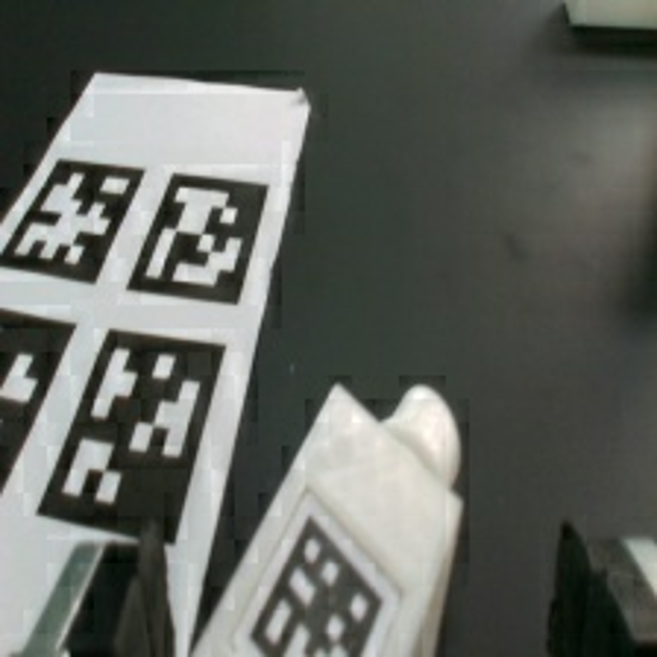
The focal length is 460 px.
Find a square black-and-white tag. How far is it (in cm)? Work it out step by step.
Pixel: (127, 456)
Edges: (77, 416), (198, 448)
Apparent span = sqrt((198 - 77)**2 + (448 - 416)**2) = 125 px
Real span ~ 4.6 cm
Depth = focal length * real span / apparent span = 460 * 4.6 / 125 = 16.9 cm
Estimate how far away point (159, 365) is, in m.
0.173
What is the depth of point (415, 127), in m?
0.233
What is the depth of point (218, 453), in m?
0.155
